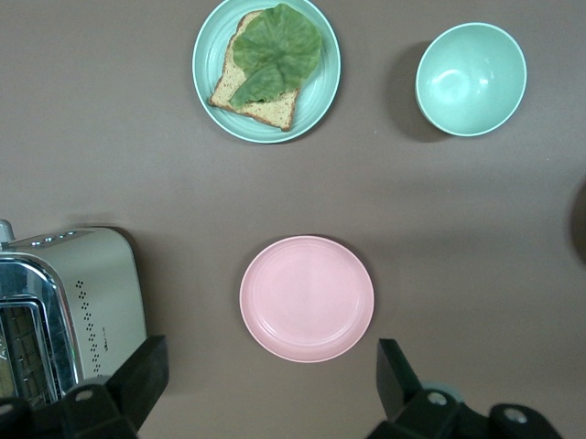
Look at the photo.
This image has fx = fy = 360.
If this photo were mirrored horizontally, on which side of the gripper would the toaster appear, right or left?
right
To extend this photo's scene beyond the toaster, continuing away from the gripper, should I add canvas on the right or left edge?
left
